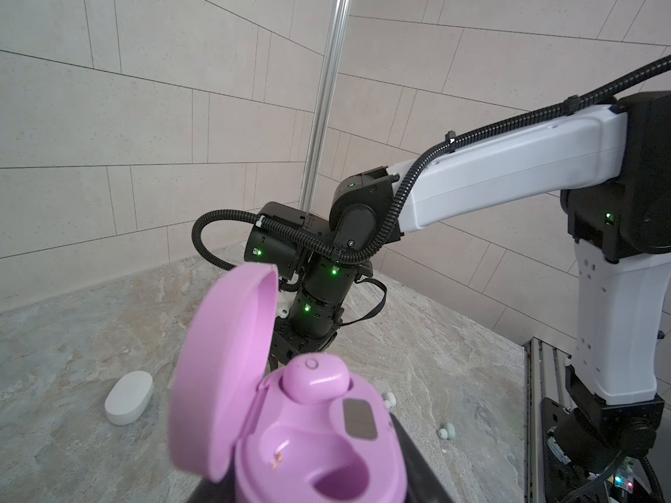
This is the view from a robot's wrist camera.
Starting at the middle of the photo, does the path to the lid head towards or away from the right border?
Away from.
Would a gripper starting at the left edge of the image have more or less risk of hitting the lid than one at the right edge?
More.
